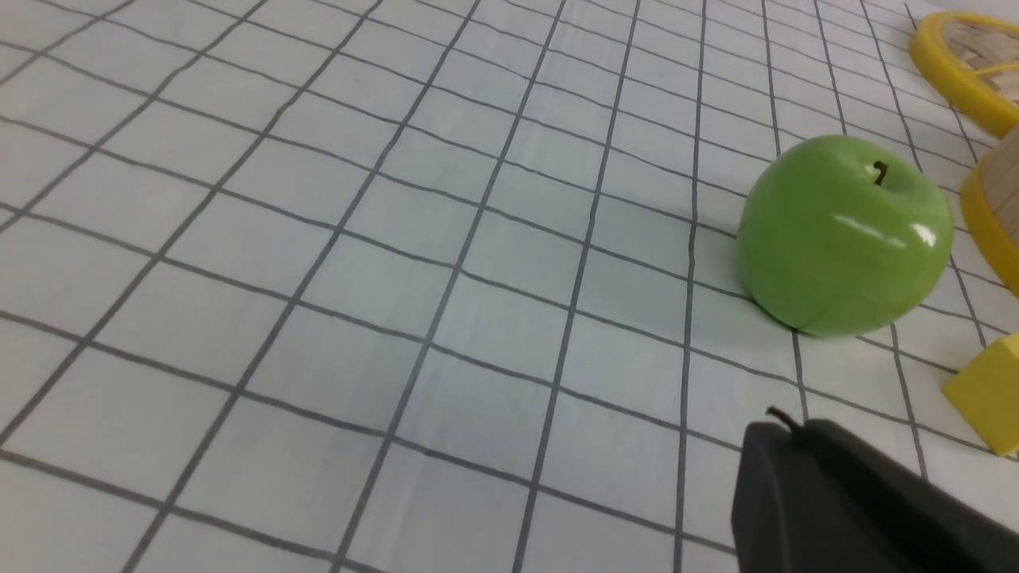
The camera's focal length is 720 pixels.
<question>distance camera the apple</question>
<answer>26.1 cm</answer>
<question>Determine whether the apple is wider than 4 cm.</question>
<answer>Yep</answer>
